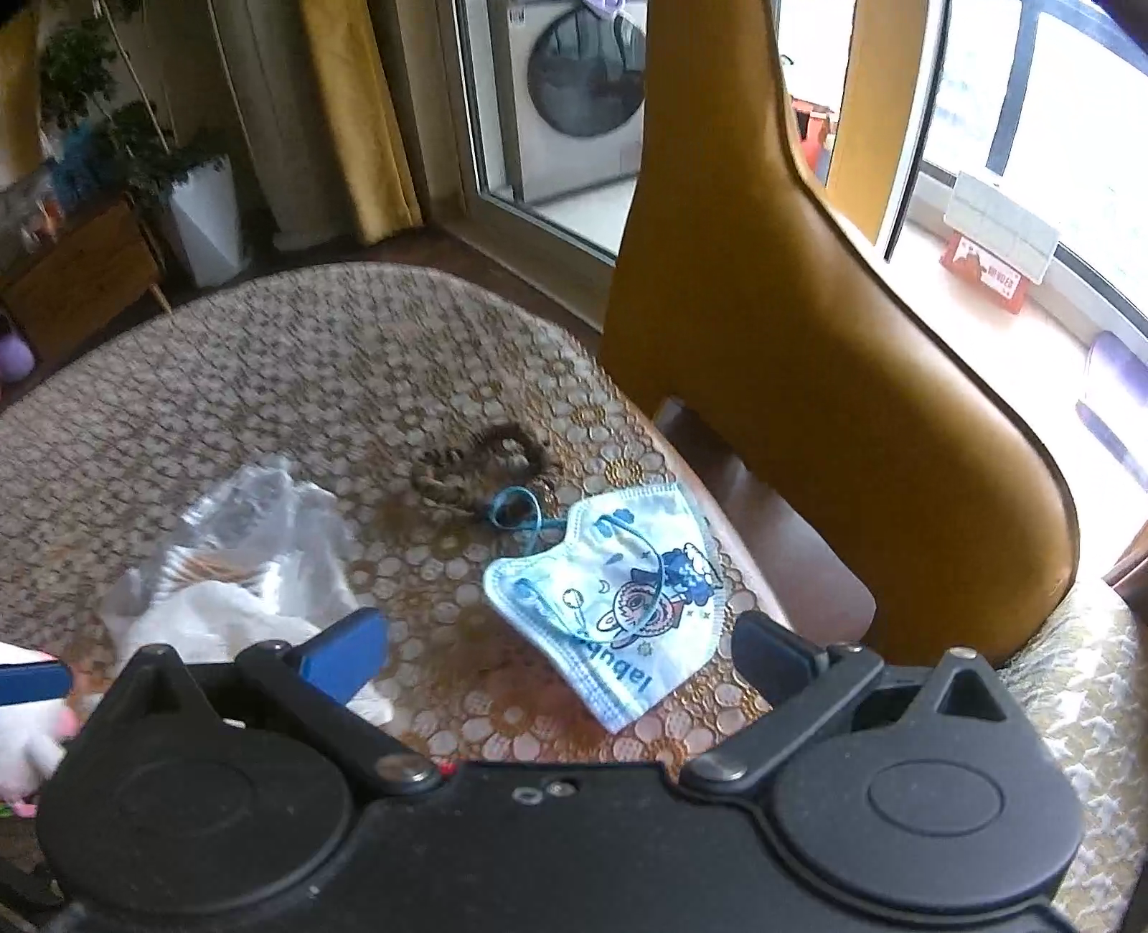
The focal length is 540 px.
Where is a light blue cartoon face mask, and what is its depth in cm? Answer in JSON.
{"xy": [610, 596], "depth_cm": 22.3}
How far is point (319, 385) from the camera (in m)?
0.327
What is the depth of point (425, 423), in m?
0.300
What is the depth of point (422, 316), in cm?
36.3
